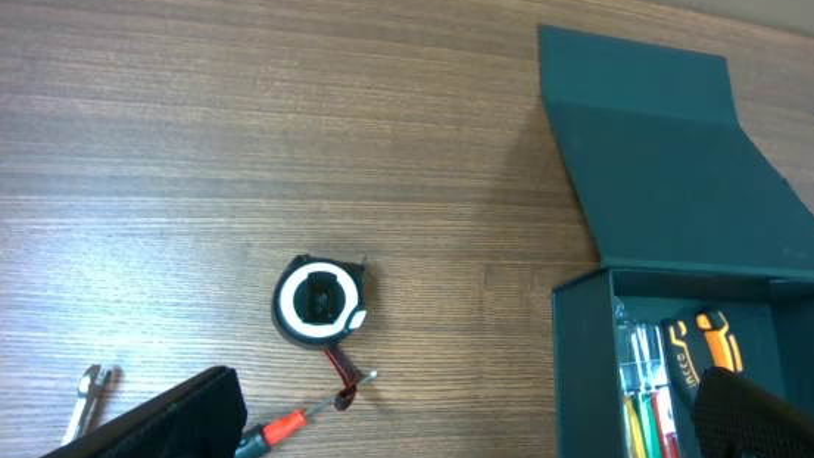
In a straight line, how far is the red-handled screwdriver at pixel [256, 442] from the fingertips (m)?
0.236
